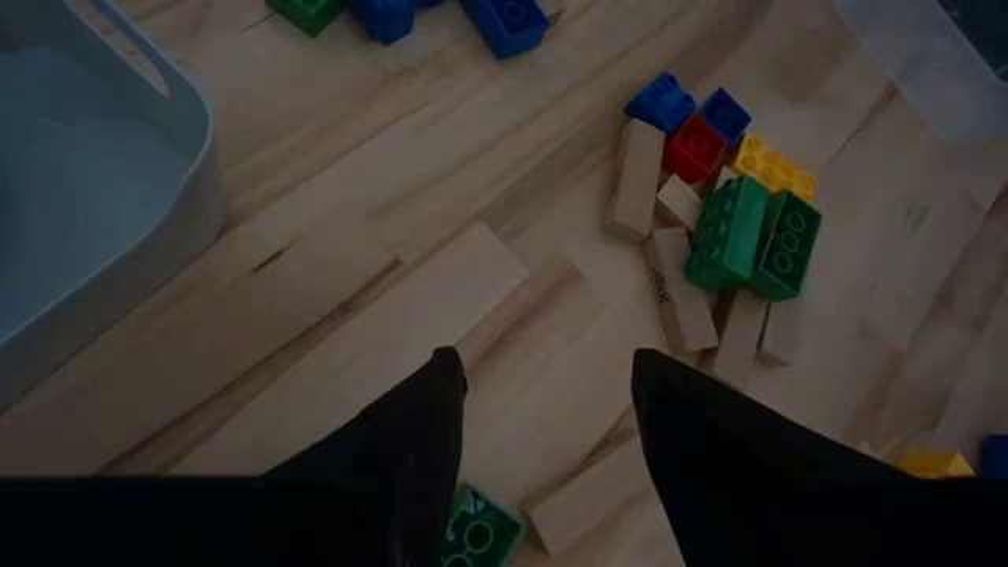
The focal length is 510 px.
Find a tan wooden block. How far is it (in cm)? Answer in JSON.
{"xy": [638, 163], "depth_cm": 31.5}
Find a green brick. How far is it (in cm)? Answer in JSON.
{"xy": [718, 265], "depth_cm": 28.1}
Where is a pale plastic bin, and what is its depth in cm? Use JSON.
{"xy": [111, 196], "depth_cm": 23.0}
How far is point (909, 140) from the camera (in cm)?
43.2
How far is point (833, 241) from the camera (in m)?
0.373
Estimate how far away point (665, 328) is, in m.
0.308
